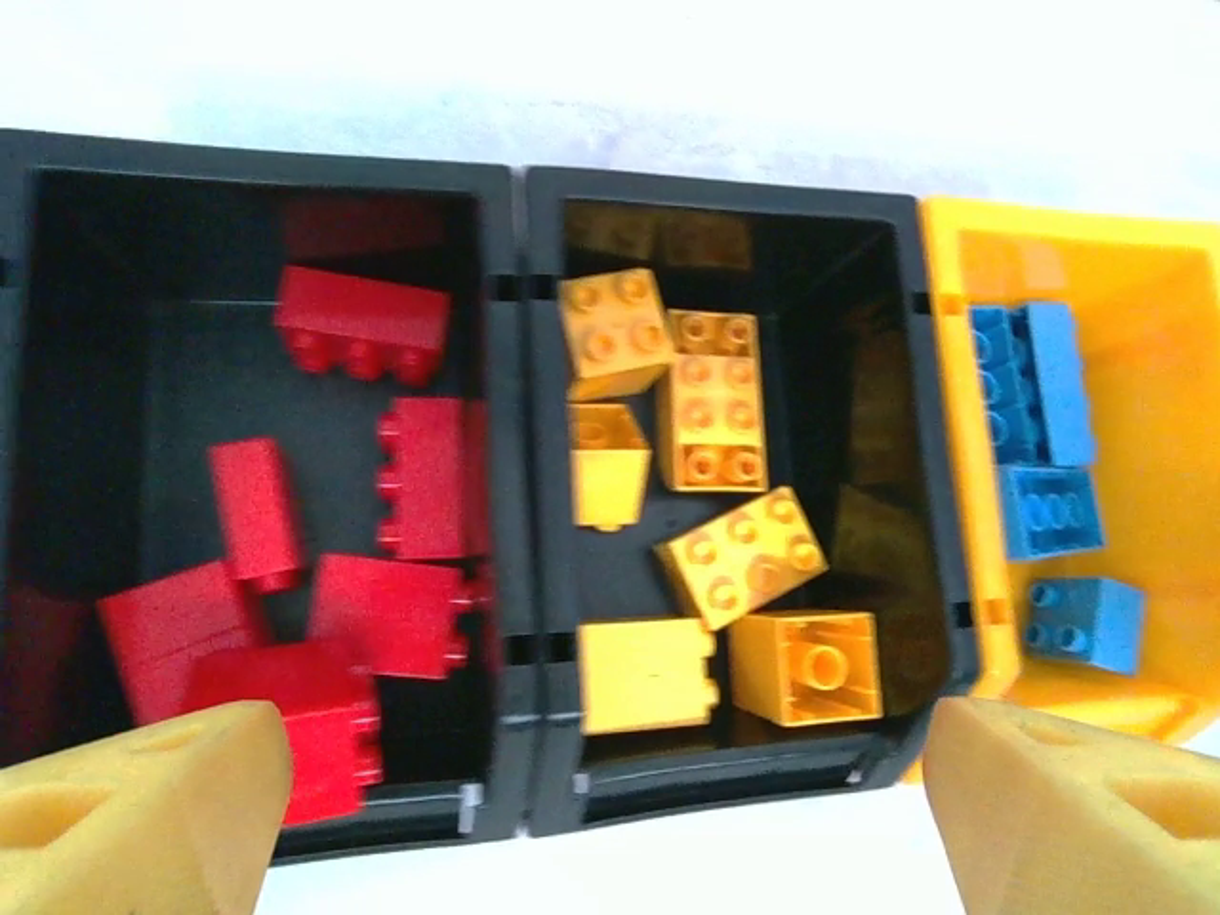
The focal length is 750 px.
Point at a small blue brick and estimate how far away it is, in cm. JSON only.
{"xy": [1039, 323], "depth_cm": 28.3}
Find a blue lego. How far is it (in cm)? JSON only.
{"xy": [1087, 620], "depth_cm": 26.9}
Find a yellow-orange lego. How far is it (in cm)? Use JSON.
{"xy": [752, 553], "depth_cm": 25.1}
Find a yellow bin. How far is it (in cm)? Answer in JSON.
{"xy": [1137, 281], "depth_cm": 26.9}
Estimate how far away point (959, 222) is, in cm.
22.7
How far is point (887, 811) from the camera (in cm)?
27.2
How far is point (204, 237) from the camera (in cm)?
20.2
